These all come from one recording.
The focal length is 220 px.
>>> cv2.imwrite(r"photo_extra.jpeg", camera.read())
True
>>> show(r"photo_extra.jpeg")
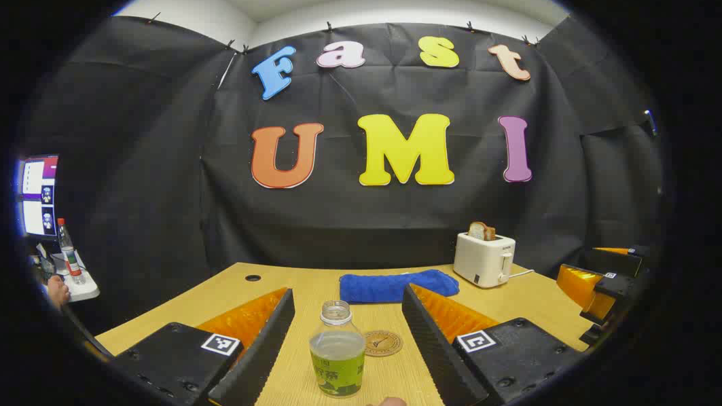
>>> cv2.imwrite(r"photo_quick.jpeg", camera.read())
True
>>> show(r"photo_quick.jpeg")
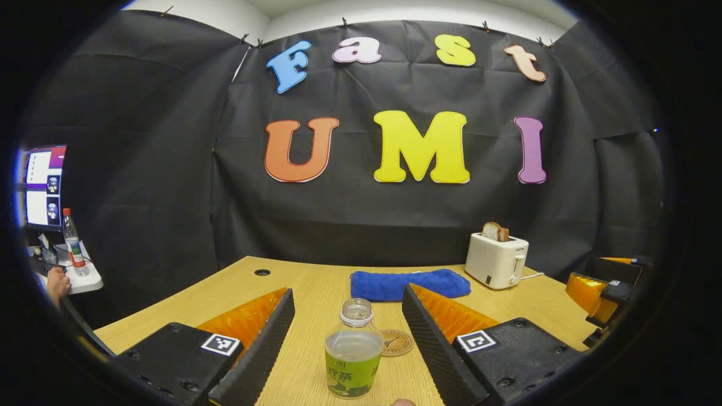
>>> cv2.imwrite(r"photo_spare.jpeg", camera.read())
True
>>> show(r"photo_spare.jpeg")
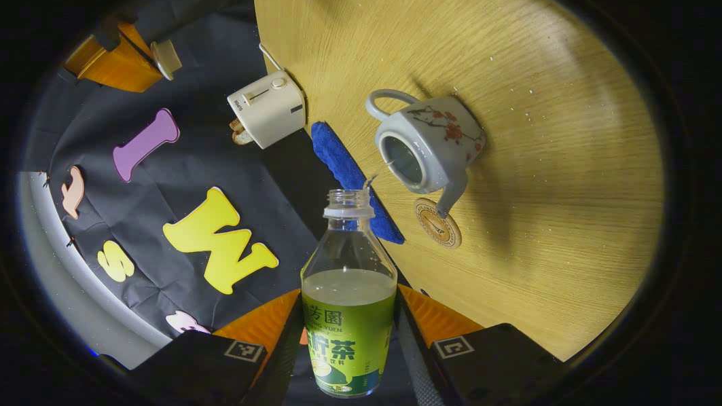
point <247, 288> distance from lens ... 593 mm
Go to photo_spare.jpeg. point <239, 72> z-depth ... 486 mm
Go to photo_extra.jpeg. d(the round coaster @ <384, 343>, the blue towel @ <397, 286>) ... 242 mm
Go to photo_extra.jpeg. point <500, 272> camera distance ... 488 mm
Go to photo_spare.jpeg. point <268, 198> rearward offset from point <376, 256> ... 470 mm
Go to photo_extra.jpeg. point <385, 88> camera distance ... 693 mm
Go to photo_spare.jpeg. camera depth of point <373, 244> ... 113 mm
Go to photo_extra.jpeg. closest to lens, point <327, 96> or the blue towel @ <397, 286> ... the blue towel @ <397, 286>
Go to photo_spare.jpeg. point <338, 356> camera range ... 90 mm
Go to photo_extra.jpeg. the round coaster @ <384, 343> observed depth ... 305 mm
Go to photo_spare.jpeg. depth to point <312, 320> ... 98 mm
